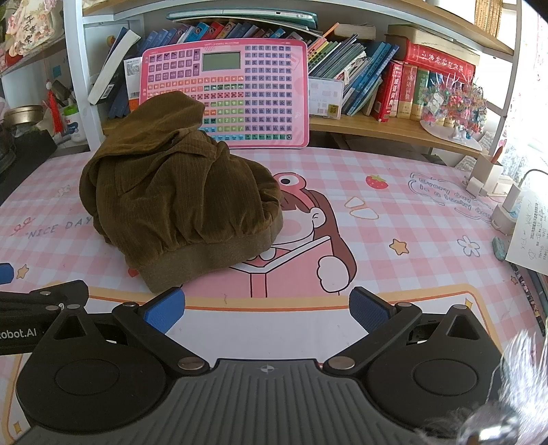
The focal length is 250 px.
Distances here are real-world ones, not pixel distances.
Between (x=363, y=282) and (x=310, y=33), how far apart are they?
39.4cm

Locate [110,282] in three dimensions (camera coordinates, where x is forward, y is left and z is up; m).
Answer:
(0.223, 0.161, -0.056)

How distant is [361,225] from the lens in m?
0.294

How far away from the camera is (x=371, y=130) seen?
1.450 feet

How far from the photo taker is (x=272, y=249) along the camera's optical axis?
26.4cm

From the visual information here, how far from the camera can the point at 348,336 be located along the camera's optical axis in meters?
0.193

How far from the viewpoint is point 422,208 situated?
1.064ft

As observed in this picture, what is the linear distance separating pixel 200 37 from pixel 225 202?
0.403m

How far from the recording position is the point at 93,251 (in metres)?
0.252

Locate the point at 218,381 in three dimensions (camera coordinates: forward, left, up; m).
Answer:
(0.050, 0.011, -0.035)

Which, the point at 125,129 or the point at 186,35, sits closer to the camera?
the point at 125,129

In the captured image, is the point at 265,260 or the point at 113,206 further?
the point at 265,260

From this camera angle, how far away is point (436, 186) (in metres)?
0.375

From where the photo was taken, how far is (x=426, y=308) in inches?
8.16

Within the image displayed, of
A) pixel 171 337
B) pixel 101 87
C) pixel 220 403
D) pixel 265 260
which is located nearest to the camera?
pixel 220 403

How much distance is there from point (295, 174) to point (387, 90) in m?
0.296

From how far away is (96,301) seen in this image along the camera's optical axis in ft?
0.672

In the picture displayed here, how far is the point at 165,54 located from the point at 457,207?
57.6 centimetres

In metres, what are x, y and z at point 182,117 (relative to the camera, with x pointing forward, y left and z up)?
(0.282, 0.104, 0.136)

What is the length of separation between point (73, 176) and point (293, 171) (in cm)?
41.1

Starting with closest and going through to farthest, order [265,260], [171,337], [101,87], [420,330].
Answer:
[420,330] < [171,337] < [265,260] < [101,87]

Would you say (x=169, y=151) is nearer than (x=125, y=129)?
Yes

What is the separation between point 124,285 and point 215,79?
36.1 cm
